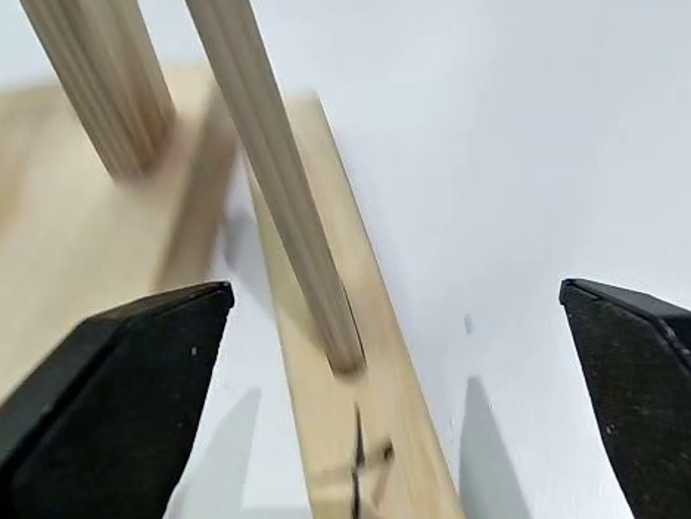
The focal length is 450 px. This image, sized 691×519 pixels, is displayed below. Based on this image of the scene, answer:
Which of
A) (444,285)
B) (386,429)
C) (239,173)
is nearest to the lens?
(386,429)

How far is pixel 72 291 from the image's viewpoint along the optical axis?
0.504ft

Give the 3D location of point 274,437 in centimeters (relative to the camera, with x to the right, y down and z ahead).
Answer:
(-2.2, 5.5, 13.9)

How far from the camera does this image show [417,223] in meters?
0.174

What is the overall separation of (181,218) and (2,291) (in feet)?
0.216

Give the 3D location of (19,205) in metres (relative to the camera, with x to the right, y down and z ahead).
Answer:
(-0.129, -0.021, 0.192)

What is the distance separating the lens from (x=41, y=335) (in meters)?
0.145

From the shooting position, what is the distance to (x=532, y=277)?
0.152 metres

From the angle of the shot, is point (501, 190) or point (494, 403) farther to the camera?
point (501, 190)

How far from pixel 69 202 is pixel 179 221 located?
1.94 inches

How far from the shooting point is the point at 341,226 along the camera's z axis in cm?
16.5

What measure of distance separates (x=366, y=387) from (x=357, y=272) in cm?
4.0

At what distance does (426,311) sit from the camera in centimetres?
15.4

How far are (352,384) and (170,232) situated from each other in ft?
0.289

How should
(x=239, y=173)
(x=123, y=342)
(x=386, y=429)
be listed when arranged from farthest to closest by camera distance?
(x=239, y=173) > (x=386, y=429) > (x=123, y=342)

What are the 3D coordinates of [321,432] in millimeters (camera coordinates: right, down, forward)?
(-6, 47, 122)

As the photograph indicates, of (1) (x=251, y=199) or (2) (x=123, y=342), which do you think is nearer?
(2) (x=123, y=342)

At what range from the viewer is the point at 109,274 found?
0.517 ft

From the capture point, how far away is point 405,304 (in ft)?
0.513

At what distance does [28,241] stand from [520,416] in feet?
0.611

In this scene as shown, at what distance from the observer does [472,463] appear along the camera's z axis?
0.416 feet

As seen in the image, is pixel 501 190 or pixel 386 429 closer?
pixel 386 429

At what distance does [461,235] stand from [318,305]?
7.8cm
